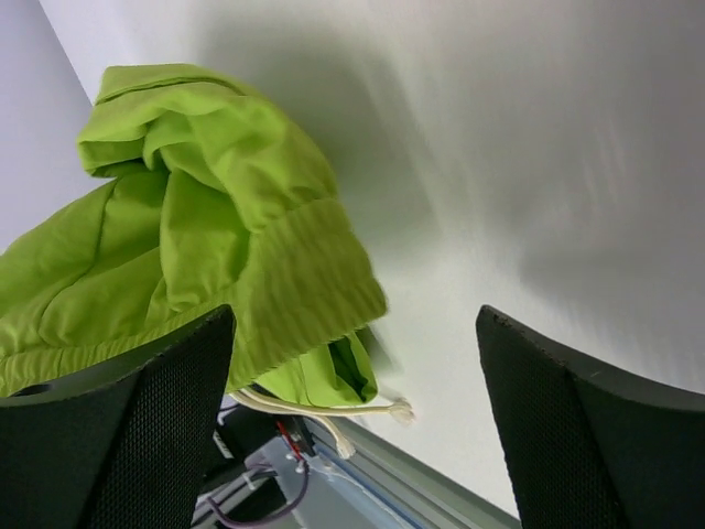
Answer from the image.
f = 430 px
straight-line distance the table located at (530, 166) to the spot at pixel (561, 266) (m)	0.039
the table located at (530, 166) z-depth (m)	0.151
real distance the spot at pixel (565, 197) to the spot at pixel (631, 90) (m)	0.039
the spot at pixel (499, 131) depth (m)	0.155
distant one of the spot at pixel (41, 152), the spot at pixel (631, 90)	spot at pixel (41, 152)
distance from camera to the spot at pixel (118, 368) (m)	0.083
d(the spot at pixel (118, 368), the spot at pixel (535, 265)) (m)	0.147
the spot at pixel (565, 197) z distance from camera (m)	0.146
